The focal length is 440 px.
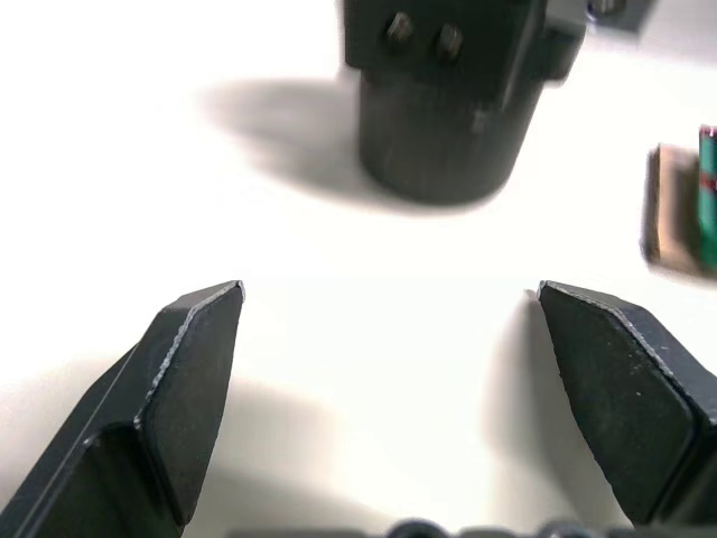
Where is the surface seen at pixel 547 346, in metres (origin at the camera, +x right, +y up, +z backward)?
(0.044, -0.018, -0.101)

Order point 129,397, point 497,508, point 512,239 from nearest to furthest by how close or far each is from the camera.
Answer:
point 129,397 < point 497,508 < point 512,239

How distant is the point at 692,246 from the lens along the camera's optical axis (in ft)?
0.382

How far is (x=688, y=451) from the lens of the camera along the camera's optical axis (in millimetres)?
59

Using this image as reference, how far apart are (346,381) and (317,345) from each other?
0.43 inches

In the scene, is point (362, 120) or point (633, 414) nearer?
point (633, 414)

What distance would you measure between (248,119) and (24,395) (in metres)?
0.106

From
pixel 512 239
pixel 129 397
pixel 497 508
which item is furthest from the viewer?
pixel 512 239

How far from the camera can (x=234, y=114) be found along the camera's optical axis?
0.518ft

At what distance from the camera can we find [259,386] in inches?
3.79

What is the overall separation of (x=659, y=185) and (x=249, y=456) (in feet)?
0.452

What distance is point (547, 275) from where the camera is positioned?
11.3 cm

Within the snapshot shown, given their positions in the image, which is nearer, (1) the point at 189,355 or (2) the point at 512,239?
(1) the point at 189,355

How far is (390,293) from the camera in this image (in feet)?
0.361

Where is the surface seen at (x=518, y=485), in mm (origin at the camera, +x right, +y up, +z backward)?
(31, -42, -84)

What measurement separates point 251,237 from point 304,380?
4.5 centimetres

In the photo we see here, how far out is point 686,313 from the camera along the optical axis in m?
0.107

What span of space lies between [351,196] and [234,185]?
0.036 metres

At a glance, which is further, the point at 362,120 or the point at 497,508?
the point at 362,120

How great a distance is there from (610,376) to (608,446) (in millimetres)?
12

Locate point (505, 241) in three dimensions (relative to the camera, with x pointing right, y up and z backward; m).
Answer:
(0.040, 0.007, -0.120)

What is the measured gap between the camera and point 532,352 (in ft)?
0.330

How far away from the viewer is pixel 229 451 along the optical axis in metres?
0.088
